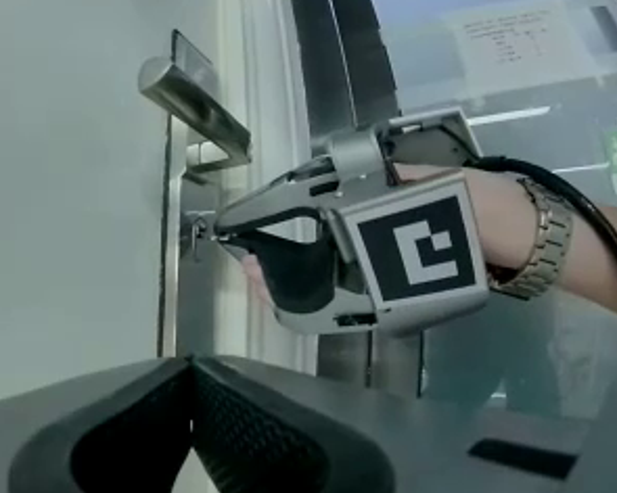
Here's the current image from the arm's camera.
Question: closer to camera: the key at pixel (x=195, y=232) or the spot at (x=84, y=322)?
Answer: spot at (x=84, y=322)

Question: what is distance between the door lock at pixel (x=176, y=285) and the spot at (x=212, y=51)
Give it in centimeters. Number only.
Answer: 26.9

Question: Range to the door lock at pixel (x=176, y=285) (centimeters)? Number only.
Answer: 23.0

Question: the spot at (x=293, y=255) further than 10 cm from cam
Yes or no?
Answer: yes

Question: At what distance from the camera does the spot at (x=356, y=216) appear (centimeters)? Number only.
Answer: 14.3

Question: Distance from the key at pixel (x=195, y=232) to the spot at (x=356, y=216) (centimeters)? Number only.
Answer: 15.6

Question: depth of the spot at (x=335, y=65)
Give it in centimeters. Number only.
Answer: 70.5

